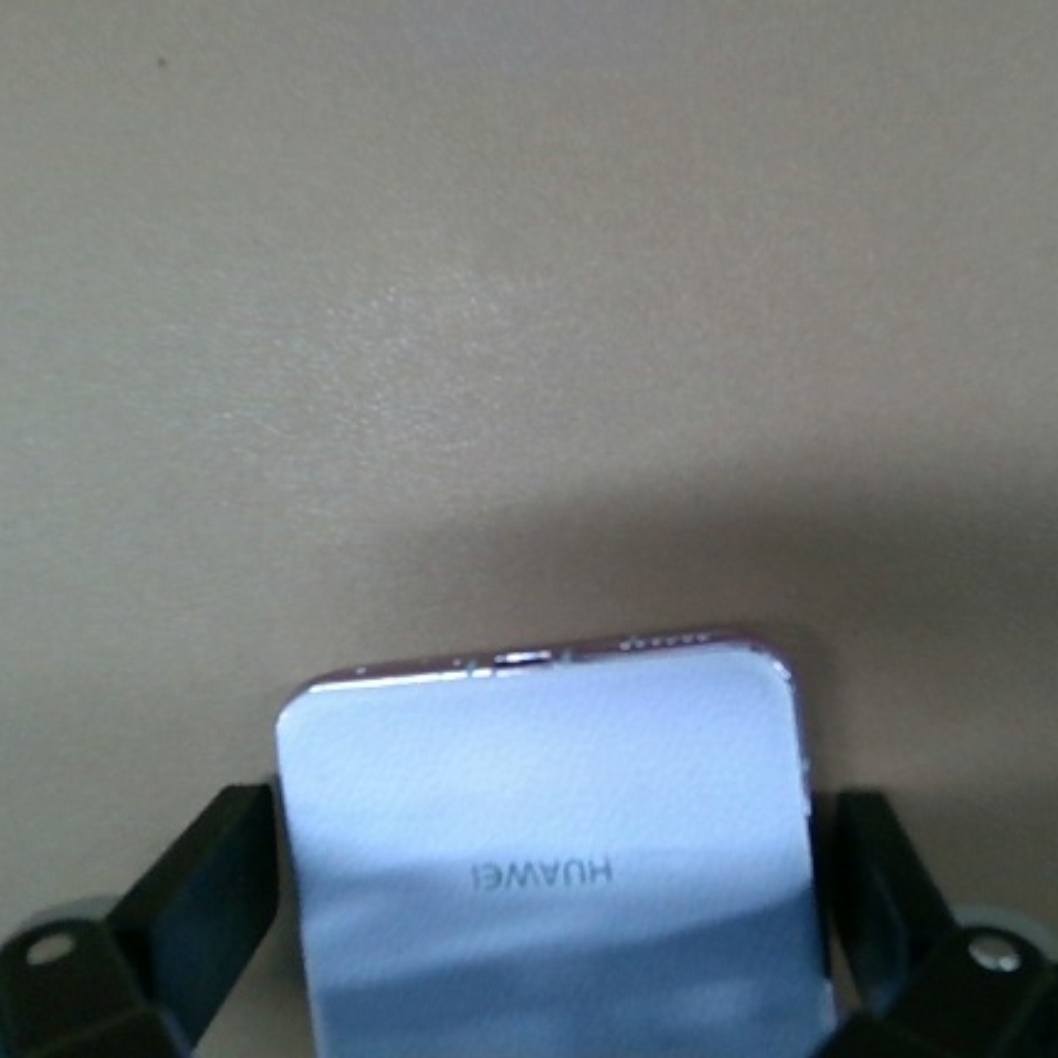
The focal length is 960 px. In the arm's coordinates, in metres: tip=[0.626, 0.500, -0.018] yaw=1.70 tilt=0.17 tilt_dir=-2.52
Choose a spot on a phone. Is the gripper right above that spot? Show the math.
Phone: at (554, 861)
Going straight down, the gripper lands at: (566, 816)
Gap right in the image ~ 0.003 m
Gap up in the image ~ 0.004 m
Image right, in the arm's axes = (cos(yaw), sin(yaw)) = (cos(1.70), sin(1.70)) = (-0.129, 0.992)
Image up, in the arm's axes = (-sin(yaw), cos(yaw)) = (-0.992, -0.129)
Move = gap right * image right + gap up * image up = 0.003 * (-0.129, 0.992) + 0.004 * (-0.992, -0.129) = (-0.004, 0.002) m
Target = tip + move = (0.626, 0.500) + (-0.004, 0.002) = (0.622, 0.502) m
Length of the move = sqrt((-0.004)**2 + 0.002**2) = 0.004 m
Lined up (within 0.02 m)? 0.004 < 0.02, so yes
